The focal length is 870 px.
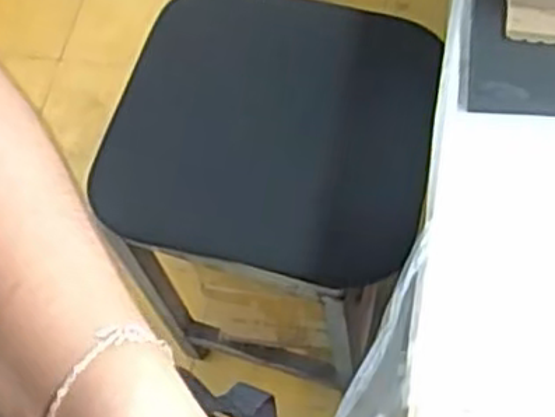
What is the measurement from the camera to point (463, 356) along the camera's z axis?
0.592 meters

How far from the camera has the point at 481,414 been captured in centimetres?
56.4

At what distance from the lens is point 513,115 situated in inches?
26.22

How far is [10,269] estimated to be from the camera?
0.281 metres

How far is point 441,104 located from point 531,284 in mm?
166

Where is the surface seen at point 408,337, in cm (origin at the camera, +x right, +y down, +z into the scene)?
(9.3, 9.1, 60.7)

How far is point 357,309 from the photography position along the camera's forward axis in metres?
1.063

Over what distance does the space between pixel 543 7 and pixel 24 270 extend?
518mm

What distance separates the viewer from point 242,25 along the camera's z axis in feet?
3.389

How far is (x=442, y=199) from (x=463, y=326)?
3.87 inches

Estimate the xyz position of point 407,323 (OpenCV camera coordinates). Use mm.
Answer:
(94, 84, 623)

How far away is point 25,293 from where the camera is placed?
274 millimetres

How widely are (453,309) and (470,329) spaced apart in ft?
0.060

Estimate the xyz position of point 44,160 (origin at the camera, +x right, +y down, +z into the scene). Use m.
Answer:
(-0.082, -0.017, 0.323)

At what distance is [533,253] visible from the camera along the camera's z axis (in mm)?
622

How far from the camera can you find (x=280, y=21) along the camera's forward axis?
103.4 centimetres

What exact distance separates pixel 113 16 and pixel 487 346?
135.9cm
